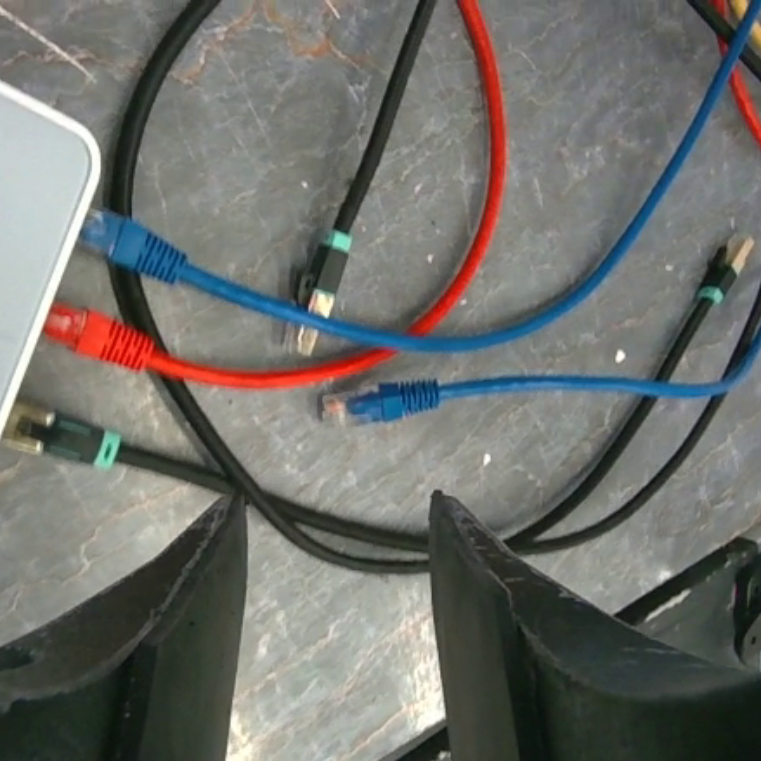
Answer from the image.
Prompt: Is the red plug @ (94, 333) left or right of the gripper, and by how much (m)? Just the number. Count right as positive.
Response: -0.070

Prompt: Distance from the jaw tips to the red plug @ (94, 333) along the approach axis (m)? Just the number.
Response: 0.074

